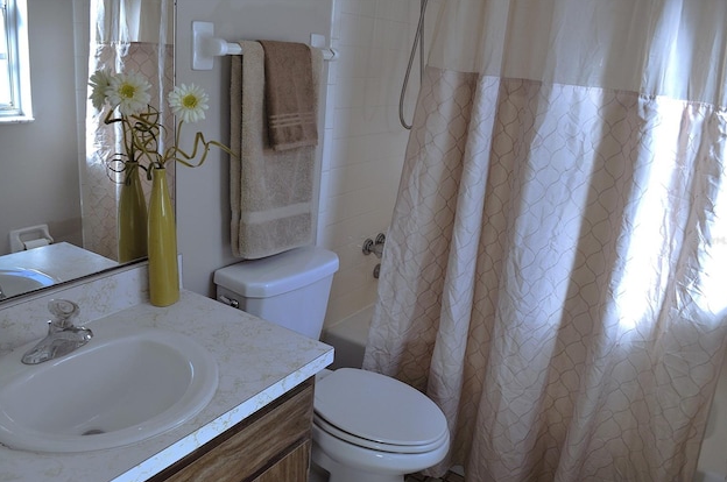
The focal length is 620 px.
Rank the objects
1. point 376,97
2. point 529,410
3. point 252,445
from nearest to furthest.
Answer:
point 252,445 → point 529,410 → point 376,97

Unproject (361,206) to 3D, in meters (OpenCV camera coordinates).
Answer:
(-0.01, -0.14, 2.45)

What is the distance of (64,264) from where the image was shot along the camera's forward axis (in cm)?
138

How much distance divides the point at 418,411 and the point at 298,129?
0.91 m

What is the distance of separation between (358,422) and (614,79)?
1172mm

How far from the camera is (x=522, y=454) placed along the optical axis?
1.99 meters

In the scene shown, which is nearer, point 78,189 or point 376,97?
point 78,189

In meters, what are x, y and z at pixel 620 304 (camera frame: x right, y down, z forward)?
(0.72, 0.18, 1.74)

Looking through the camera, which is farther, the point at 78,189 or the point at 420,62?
the point at 420,62

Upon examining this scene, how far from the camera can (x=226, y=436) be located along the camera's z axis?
120 cm

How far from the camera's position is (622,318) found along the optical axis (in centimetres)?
177

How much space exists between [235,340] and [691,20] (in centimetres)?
135

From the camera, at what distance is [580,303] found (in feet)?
6.13

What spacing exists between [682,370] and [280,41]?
146 centimetres

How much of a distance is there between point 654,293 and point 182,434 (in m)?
1.32

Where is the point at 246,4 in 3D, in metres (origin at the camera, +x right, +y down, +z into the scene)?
(-0.32, -0.65, 1.68)

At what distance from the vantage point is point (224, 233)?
5.94 ft

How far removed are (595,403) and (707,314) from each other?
408 mm

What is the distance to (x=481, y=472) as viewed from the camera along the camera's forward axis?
6.88 feet

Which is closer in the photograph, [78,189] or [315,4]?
[78,189]

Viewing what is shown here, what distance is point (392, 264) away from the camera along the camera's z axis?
2.08 metres

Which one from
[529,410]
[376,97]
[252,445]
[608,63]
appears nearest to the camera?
[252,445]

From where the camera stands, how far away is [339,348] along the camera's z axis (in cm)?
241
